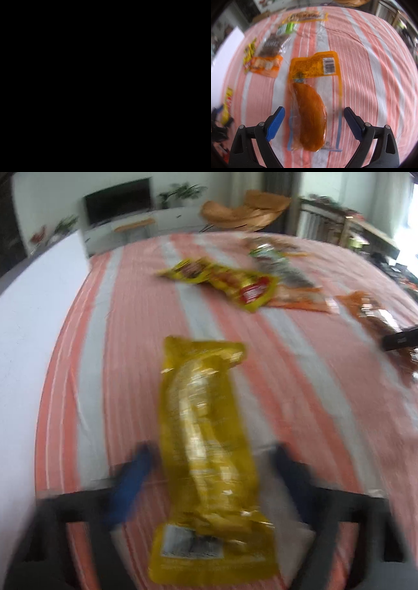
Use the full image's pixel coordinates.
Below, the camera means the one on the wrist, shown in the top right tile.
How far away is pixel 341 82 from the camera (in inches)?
4.86

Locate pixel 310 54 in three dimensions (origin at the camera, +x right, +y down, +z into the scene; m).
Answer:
(-0.005, -0.061, 0.147)

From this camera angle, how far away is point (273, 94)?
0.438 feet

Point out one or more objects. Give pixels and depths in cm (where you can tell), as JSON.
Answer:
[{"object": "clear pouch", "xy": [313, 103]}, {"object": "small orange packet", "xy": [266, 64], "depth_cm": 15.1}, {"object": "long orange-edged pouch", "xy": [305, 16]}, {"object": "dark packet", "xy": [273, 45], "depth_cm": 15.2}]

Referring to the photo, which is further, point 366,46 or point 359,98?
point 366,46

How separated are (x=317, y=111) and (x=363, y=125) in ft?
0.202

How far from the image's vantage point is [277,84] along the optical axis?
13.8cm

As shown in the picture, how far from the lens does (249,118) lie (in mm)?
125

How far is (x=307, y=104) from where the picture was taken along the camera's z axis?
111 millimetres

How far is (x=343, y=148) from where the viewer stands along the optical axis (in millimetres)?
92

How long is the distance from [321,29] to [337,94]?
0.165 meters

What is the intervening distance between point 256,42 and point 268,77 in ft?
0.608

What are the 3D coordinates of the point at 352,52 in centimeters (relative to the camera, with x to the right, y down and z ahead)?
(7.9, -6.6, 13.7)

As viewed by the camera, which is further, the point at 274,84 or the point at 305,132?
the point at 274,84

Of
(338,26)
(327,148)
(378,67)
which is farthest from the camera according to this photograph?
(338,26)

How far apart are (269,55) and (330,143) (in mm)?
207

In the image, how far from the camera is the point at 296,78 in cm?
13.5

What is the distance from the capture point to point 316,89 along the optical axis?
126 mm
